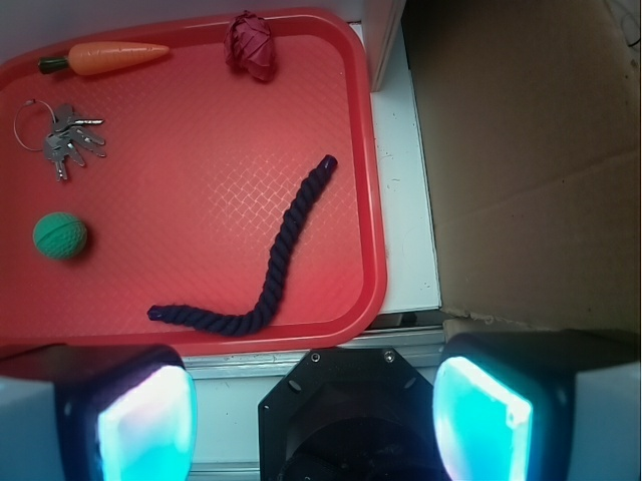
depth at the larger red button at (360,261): no larger red button visible
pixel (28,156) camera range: 30.8 centimetres
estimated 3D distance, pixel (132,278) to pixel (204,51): 22.5 centimetres
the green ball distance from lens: 26.0 centimetres
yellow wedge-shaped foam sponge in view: no
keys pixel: (64,140)
